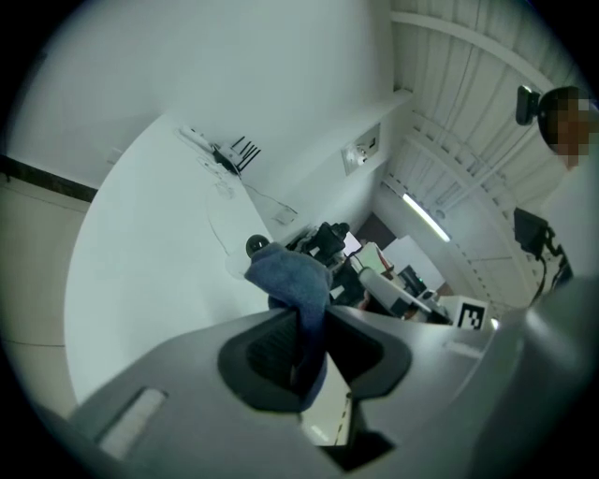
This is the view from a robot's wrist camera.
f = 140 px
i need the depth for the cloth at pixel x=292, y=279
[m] 0.106 m
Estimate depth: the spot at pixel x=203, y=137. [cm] 67.7 cm
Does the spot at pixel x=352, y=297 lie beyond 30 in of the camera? Yes
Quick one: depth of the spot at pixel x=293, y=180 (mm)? 1305 mm
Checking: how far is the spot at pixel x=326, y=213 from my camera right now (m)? 2.335 m
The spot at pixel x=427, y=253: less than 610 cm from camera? Yes
